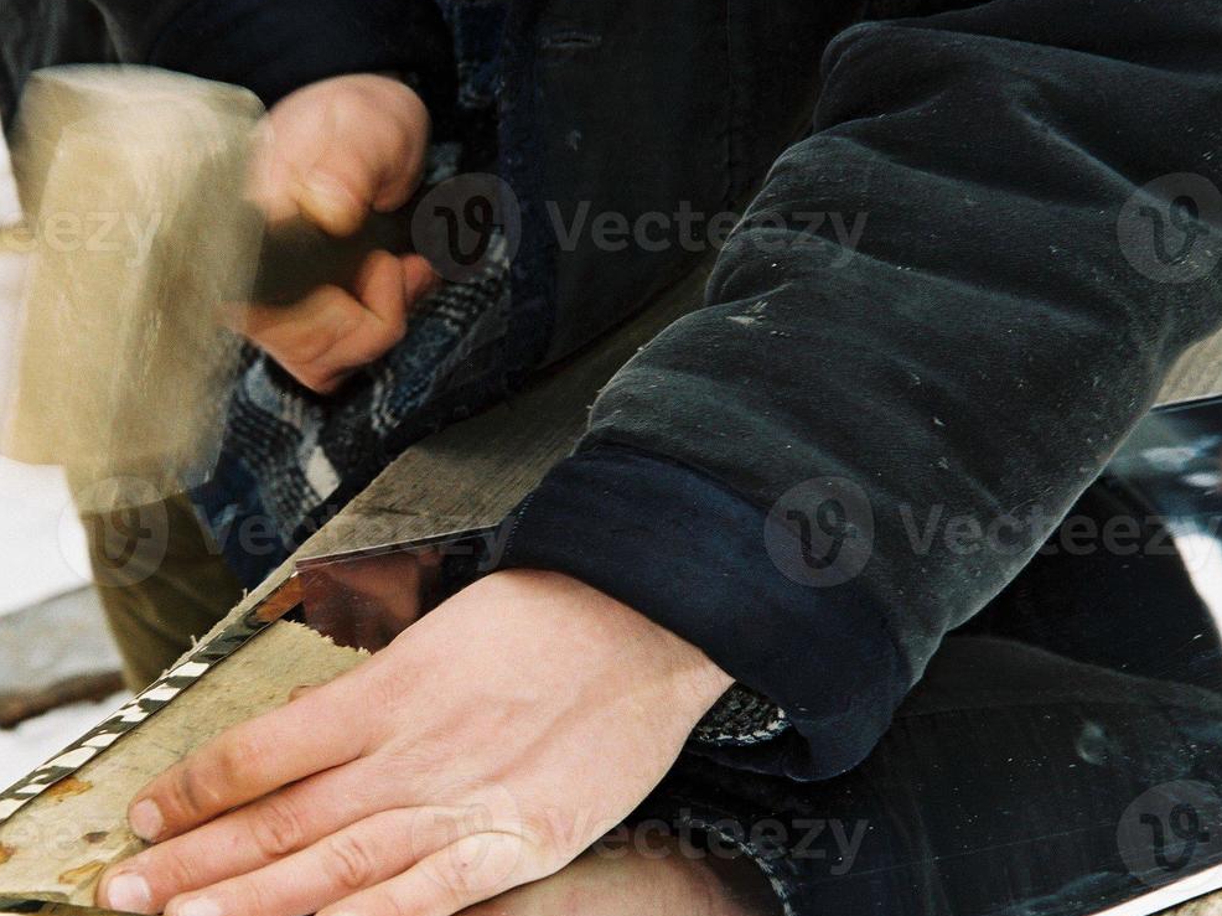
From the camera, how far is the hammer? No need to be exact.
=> ~77 centimetres
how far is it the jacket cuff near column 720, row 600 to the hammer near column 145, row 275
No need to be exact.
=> ~24 centimetres
